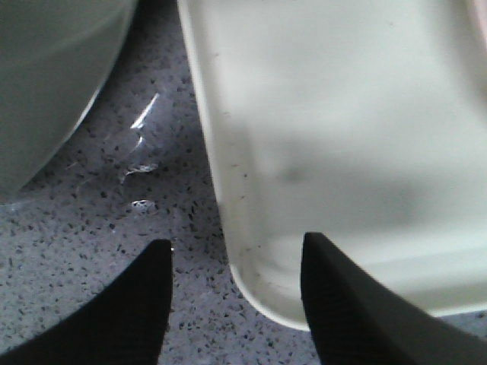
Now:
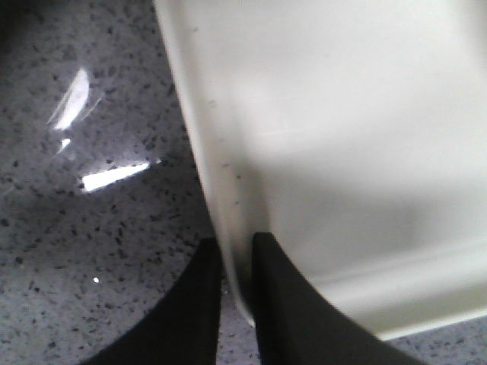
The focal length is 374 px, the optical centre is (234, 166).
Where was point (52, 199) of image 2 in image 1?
[142, 178]
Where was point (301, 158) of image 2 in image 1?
[348, 157]
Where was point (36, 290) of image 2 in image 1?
[123, 251]
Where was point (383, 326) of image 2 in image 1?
hidden
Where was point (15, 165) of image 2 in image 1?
[117, 149]
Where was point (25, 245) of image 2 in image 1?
[118, 213]
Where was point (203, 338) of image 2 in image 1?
on the gripper
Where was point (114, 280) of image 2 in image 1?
[185, 248]
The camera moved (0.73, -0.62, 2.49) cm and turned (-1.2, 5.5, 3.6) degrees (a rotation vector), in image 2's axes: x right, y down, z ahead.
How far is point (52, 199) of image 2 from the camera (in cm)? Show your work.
Same point in image 1: (142, 178)
Lens distortion: small
Corrected for the turn = (142, 178) rotated by (1.2, -5.5, -3.6) degrees = (104, 177)
Shift in x = 104 - 52 = 52 px
Pixels from centre = 104 - 234 = -130 px
Depth = (focal length × move right - pixels from centre × move ahead) / shift = (374 × 0.73 - (-130) × 2.49) / 52 = (273.02 - (-323.7)) / 52 = 596.72 / 52 = 11.5 cm
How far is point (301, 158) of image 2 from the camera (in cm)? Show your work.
Same point in image 1: (348, 157)
Lens distortion: small
Corrected for the turn = (348, 157) rotated by (1.2, -5.5, -3.6) degrees = (309, 144)
Shift in y = 144 - 158 = -14 px
Pixels from centre = 144 - 166 = -22 px
Depth = (focal length × move down - pixels from centre × move ahead) / shift = (374 × (-0.62) - (-22) × 2.49) / (-14) = (-231.88 - (-54.78)) / (-14) = -177.1 / (-14) = 12.7 cm
